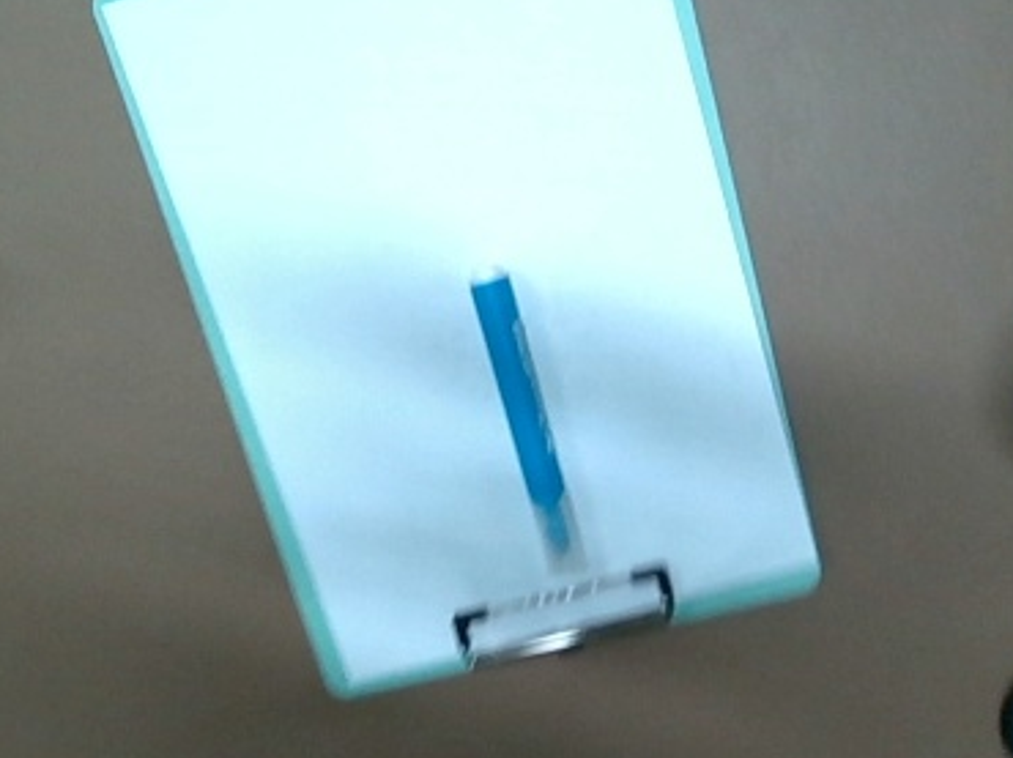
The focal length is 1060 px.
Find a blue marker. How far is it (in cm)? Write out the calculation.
Location: (521, 409)
Edges: (489, 280), (561, 553)
Apparent size = sqrt((561 - 489)**2 + (553 - 280)**2) = 282 px
True size ~ 11.9 cm
Distance = focal length * true size / apparent size = 1060 * 11.9 / 282 = 44.7 cm
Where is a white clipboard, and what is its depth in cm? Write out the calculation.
Location: (387, 127)
Edges: (218, 366), (736, 196)
Apparent size = sqrt((736 - 218)**2 + (366 - 196)**2) = 545 px
True size ~ 22.1 cm
Distance = focal length * true size / apparent size = 1060 * 22.1 / 545 = 43.0 cm
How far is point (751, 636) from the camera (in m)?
0.458
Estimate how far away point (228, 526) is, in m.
0.460
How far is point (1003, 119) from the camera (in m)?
0.400
